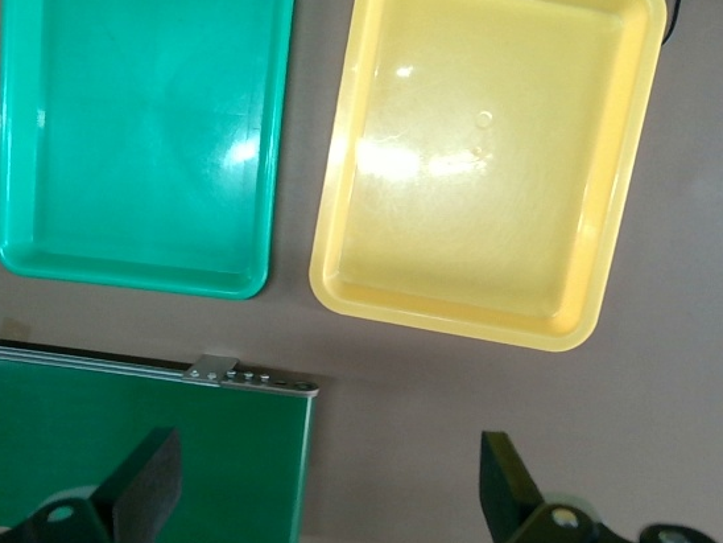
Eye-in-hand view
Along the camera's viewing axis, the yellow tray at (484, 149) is 46.7 centimeters out.
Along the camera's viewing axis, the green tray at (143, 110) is 47.3 centimeters out.
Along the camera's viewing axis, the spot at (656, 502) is 51.1 centimeters out.
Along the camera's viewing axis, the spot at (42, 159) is 48.2 centimeters out.
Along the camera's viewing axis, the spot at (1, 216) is 46.8 centimeters out.
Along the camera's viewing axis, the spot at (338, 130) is 44.3 centimeters out.
